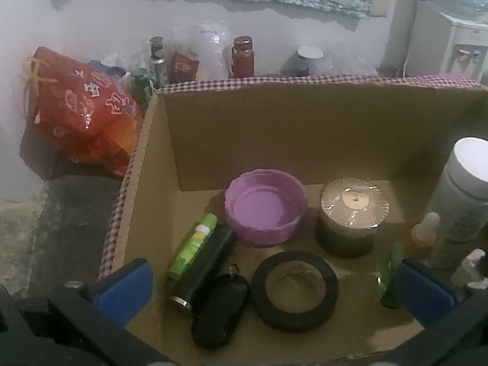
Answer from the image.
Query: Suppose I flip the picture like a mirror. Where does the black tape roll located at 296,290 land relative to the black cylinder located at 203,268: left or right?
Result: Left.
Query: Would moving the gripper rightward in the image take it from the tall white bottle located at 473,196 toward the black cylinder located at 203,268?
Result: No.
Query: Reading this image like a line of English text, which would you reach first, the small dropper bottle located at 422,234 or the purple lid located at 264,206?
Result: The purple lid.
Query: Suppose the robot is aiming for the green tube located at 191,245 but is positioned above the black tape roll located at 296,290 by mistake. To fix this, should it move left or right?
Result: Left.
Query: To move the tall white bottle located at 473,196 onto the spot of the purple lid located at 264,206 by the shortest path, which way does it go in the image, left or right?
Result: Left.
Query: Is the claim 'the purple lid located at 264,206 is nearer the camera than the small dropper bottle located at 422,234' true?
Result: No.
